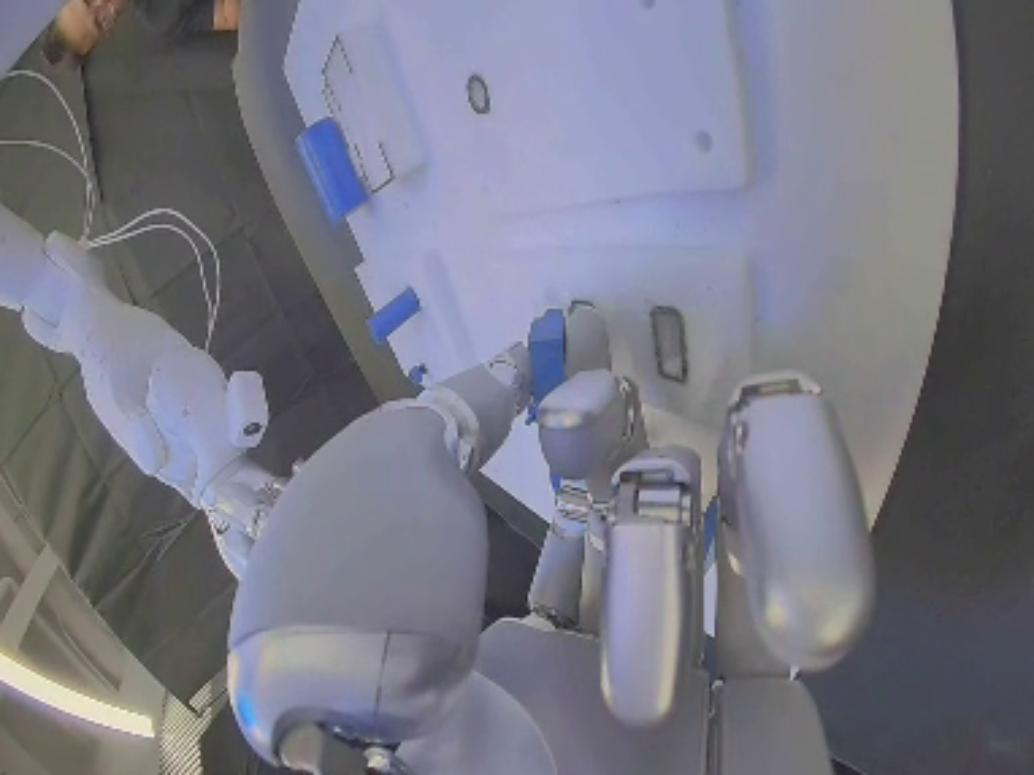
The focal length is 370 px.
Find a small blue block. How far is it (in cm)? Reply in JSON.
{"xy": [326, 155], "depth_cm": 21.3}
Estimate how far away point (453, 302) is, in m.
0.224
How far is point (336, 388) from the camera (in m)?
1.169
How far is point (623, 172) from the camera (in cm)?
9.4
